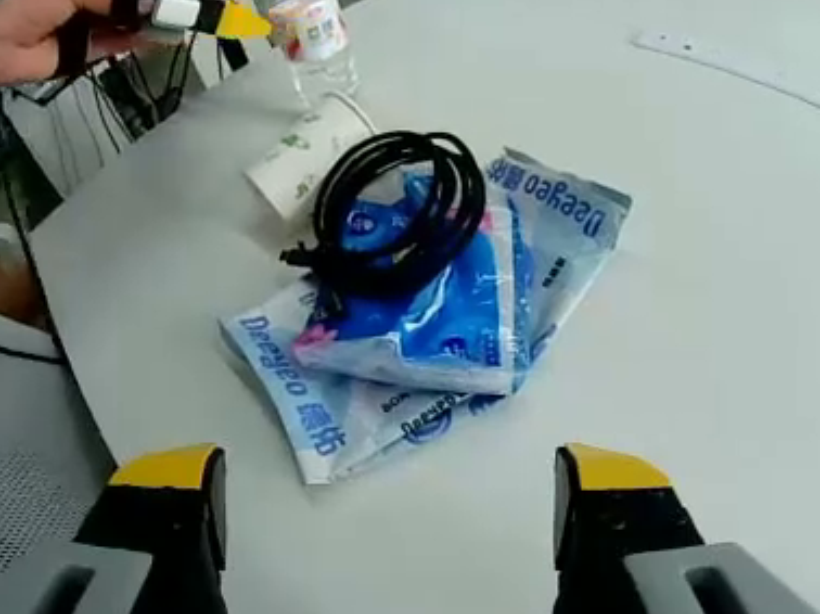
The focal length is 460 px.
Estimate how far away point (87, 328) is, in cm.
29.5
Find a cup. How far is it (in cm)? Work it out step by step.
Pixel: (335, 124)
Edges: (267, 199), (357, 108)
Span in pixels = √((357 - 267)² + (199 - 108)²) = 128 px
Real span ≈ 8.2 cm
Depth = focal length × real span / span in pixels = 460 × 8.2 / 128 = 29.5 cm
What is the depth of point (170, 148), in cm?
46.4
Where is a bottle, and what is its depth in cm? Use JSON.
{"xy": [304, 11], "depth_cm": 33.3}
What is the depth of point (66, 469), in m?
0.208
